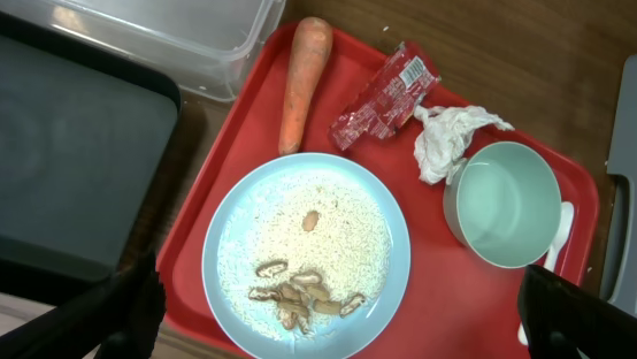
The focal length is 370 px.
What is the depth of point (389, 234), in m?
0.361
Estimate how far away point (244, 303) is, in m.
0.321
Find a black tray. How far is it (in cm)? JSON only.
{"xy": [76, 109], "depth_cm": 31.0}
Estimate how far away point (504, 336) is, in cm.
38.8
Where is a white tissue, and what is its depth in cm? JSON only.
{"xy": [451, 123], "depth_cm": 36.6}
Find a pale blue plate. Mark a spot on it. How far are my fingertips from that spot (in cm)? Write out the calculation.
Where the fingertips would meet: pixel (337, 285), depth ≈ 9.5 cm
Pale blue plate: pixel (354, 330), depth ≈ 34.0 cm
Forward = object depth − fingertip depth = 34.0 − 9.5 = 24.5 cm
Right of the fingertips ≈ 1.4 cm
Down from the fingertips ≈ 12.8 cm
Total distance = √(forward² + right² + down²) = √(24.5² + 1.4² + 12.8²) = 27.7 cm
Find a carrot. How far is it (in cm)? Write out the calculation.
Position in the image: (313, 35)
Edge pixels: (290, 153), (317, 19)
Size in pixels = √((317 − 290)² + (153 − 19)²) = 137 px
Physical size ≈ 12.2 cm
Distance = focal length × physical size / size in pixels = 370 × 12.2 / 137 = 32.9 cm
